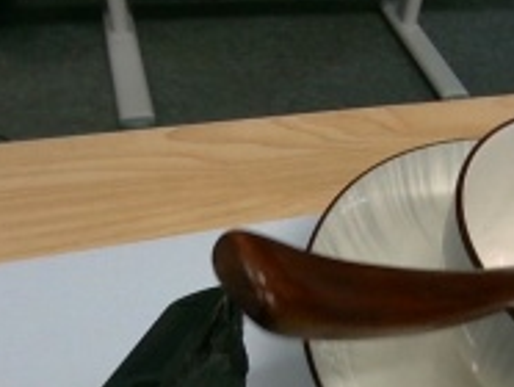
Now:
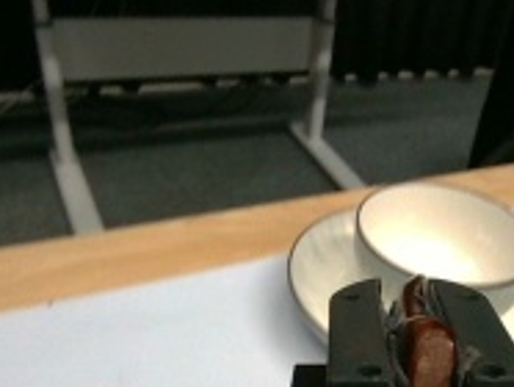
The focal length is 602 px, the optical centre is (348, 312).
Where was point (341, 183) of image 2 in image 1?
[435, 80]
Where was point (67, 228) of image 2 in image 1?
[114, 109]
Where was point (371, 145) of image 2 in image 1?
[475, 35]
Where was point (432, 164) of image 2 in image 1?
out of view
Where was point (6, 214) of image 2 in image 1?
[49, 86]
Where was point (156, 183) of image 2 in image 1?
[218, 63]
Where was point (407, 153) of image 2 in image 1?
out of view
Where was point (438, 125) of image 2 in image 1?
out of view
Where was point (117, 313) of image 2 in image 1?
out of view
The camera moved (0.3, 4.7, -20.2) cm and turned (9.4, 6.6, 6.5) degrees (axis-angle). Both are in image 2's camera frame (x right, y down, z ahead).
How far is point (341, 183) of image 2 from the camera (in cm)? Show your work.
Match in image 1: (435, 80)
Lens distortion: small
With the camera's turn undone = (435, 80) rotated by (-9.4, -6.6, -6.5) degrees = (343, 185)
Parallax in x = 343 − 341 = 2 px, too small to triangulate
Depth ≈ 176.2 cm
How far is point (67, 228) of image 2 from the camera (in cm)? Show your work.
Match in image 1: (114, 109)
Lens distortion: small
With the camera's turn undone = (114, 109) rotated by (-9.4, -6.6, -6.5) degrees = (24, 238)
Parallax in x = 24 − 67 = -43 px
Pixels from centre = 24 − 348 = -324 px
Depth = (focal length × move right − pixels from centre × move ahead) / parallax = (602 × 0.3 − (-324) × (-20.2)) / (-43) = (180.6 − 6544.8) / (-43) = -6364.2 / (-43) = 148.0 cm
